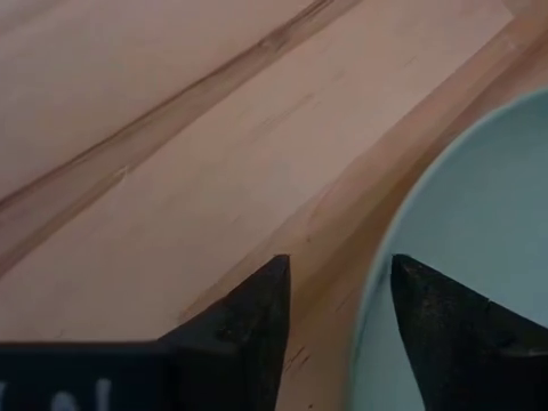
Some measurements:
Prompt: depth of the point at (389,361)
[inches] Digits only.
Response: 4.6

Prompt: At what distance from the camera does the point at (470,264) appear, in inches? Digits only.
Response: 4.9

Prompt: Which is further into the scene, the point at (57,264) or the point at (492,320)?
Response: point at (57,264)

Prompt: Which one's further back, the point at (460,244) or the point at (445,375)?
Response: point at (460,244)

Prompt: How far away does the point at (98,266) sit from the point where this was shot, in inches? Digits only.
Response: 4.6

